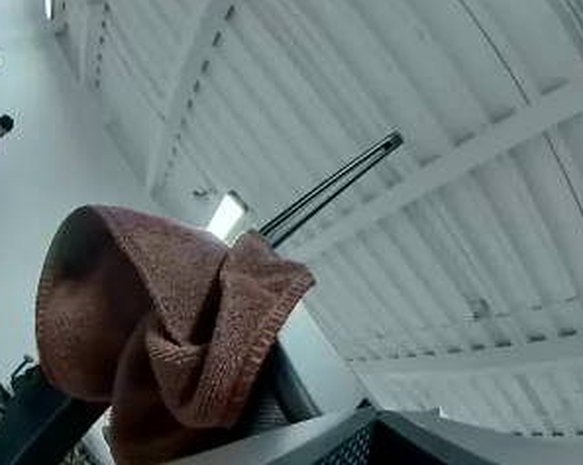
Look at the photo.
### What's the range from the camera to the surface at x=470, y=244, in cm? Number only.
161.2

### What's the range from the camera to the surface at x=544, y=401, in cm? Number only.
179.4

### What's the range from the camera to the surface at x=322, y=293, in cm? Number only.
297.7

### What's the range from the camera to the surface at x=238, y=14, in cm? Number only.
186.7

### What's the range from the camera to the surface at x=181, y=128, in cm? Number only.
301.7

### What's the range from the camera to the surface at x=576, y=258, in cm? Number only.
116.2

